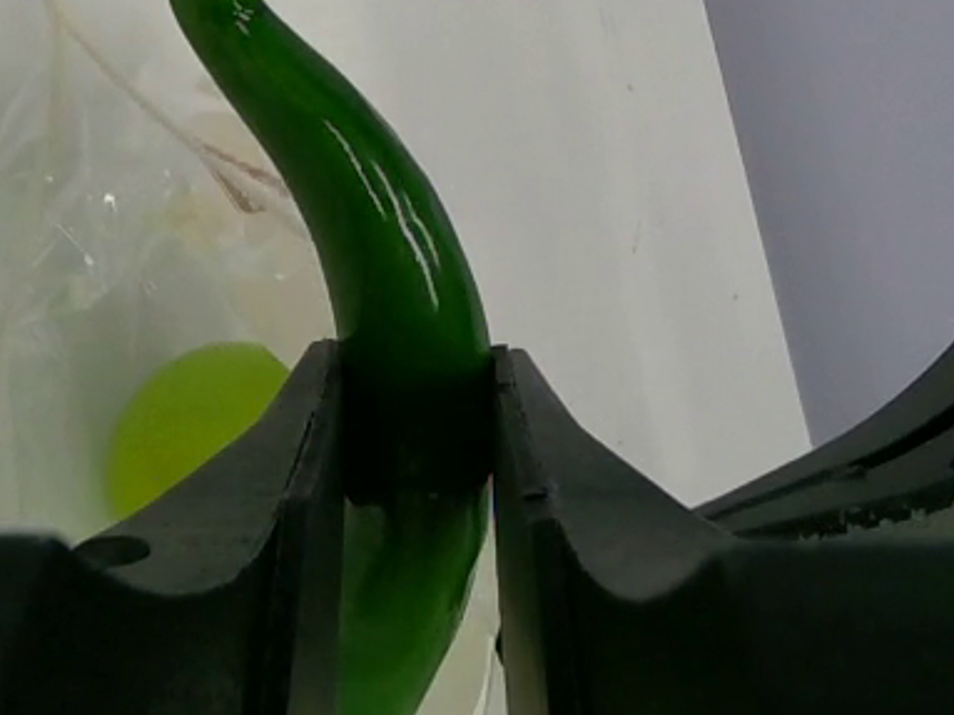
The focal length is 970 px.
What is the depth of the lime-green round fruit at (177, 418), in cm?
32.7
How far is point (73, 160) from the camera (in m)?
0.347
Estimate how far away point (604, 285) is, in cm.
57.0
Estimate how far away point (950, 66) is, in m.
0.706
